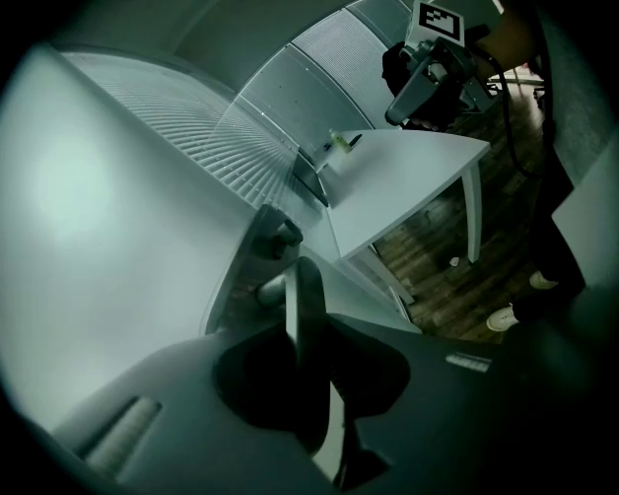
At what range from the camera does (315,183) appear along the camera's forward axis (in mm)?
734

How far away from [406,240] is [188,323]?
127.4 cm

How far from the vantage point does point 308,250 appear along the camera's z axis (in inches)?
13.60

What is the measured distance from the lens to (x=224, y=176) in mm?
282

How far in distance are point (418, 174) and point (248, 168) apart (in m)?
0.53

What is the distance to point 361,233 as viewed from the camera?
44.1 cm

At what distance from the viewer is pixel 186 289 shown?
0.12m

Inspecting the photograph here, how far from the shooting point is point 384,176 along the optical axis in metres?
0.50

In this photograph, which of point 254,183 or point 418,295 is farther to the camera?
point 418,295

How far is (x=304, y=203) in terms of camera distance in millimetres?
554

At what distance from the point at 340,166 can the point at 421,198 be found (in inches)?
27.58

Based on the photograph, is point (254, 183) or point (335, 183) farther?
point (335, 183)

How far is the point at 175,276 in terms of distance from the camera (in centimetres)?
12.1

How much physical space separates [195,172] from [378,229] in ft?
1.50

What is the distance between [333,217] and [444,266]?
2.564 ft

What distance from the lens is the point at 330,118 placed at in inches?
71.16

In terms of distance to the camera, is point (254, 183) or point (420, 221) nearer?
point (254, 183)

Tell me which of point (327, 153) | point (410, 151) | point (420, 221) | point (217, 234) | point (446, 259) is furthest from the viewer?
point (327, 153)

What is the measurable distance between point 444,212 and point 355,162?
2.592 feet

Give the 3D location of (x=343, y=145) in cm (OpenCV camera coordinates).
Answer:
(24.2, -72.0, 90.8)

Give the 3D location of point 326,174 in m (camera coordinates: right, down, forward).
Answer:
(0.127, -0.537, 1.010)

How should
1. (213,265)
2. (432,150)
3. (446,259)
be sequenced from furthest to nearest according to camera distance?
(446,259)
(432,150)
(213,265)

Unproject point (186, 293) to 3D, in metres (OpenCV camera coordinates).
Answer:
(-0.123, 0.047, 0.121)
